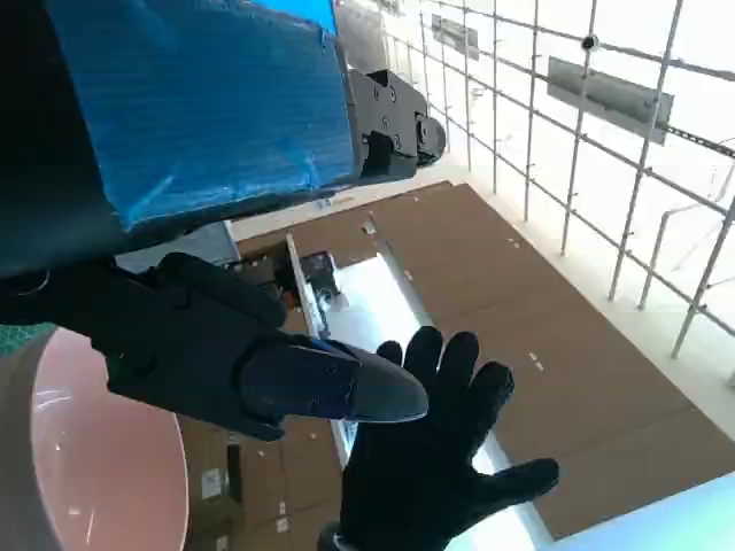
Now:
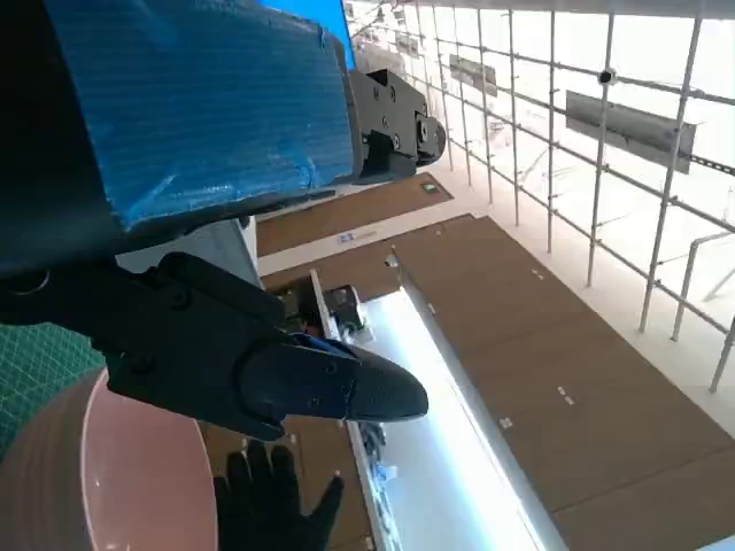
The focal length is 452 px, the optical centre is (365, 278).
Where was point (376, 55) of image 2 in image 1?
[355, 12]
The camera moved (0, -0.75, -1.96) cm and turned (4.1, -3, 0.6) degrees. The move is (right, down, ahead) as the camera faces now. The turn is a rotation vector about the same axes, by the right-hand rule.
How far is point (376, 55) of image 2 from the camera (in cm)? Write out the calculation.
Same point in image 1: (355, 12)
Lens distortion: small
Corrected for the turn = (355, 12) rotated by (-4.1, 3, -0.6) degrees = (376, 54)
Shift in y = 54 - 55 = -1 px, too small to triangulate
Depth ≈ 572.6 cm
